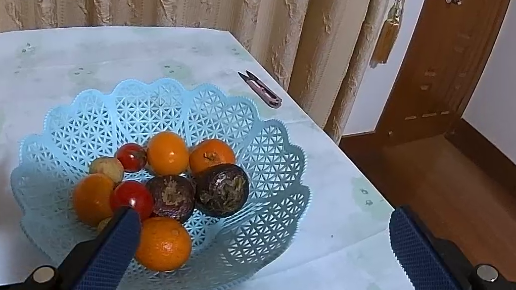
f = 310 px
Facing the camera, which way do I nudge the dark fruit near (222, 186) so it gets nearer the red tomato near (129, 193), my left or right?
right

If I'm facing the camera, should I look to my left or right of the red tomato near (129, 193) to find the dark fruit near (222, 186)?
left

